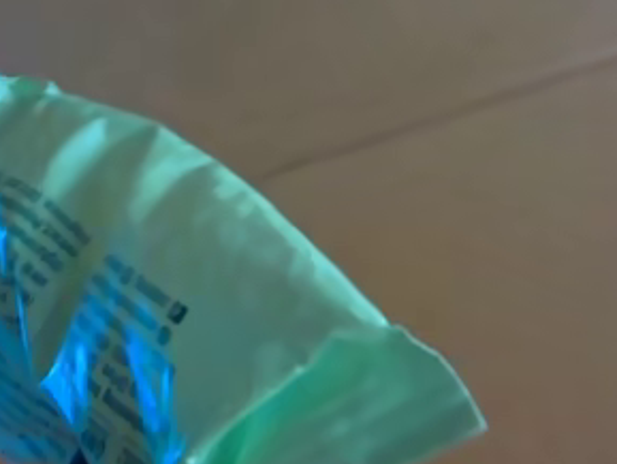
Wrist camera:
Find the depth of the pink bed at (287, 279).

I don't see the pink bed anywhere in the frame.

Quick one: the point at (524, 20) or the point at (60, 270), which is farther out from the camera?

the point at (524, 20)

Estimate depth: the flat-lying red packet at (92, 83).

I don't see the flat-lying red packet anywhere in the frame.

